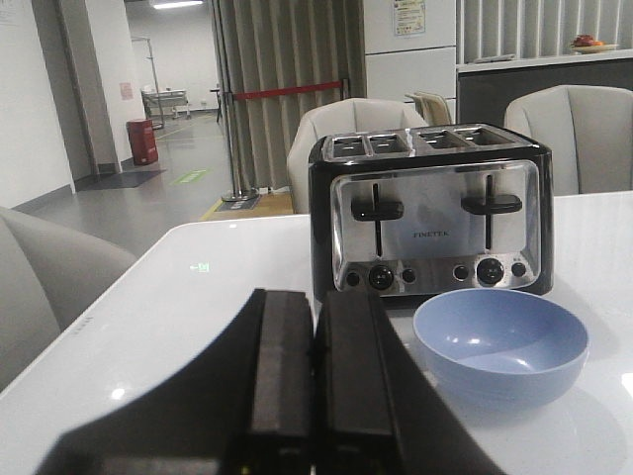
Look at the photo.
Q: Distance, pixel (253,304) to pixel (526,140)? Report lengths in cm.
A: 50.6cm
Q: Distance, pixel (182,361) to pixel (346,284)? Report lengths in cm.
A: 18.7cm
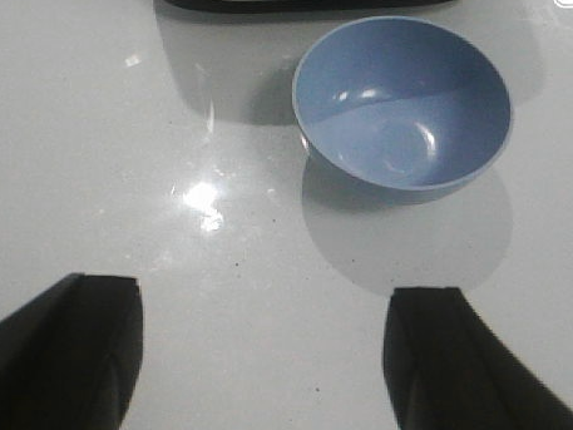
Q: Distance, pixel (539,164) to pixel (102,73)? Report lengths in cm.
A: 31.8cm
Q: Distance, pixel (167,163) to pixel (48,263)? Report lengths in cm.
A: 9.9cm
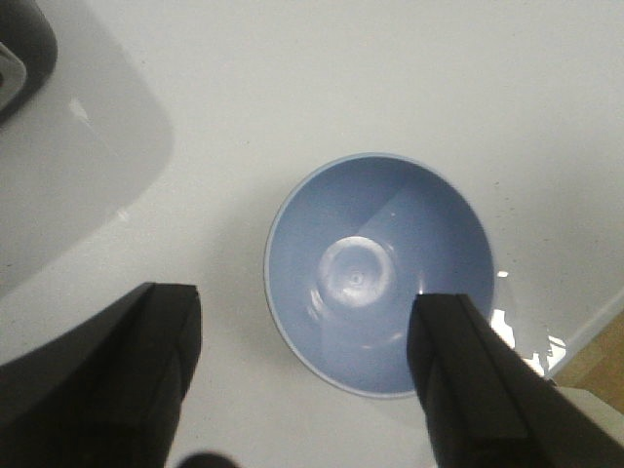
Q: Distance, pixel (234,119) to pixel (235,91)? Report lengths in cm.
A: 2.2cm
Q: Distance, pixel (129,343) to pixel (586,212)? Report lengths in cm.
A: 34.7cm
